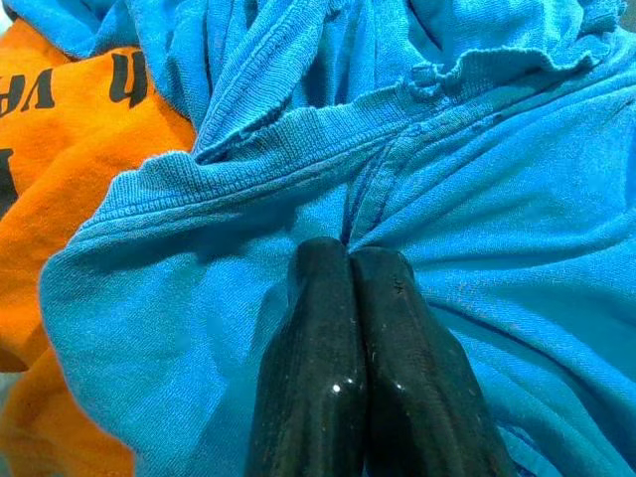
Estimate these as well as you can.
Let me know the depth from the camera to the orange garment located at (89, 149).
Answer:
~11.3 centimeters
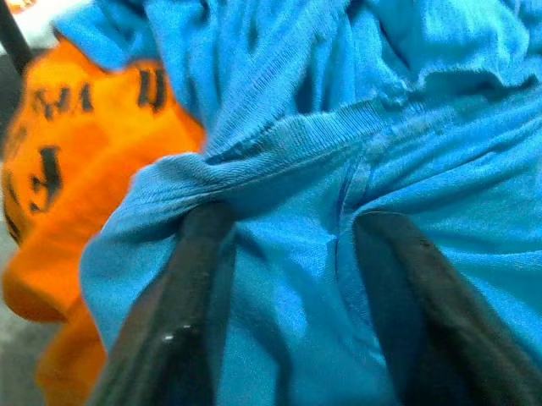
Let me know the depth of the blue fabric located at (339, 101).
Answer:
~11.1 centimeters
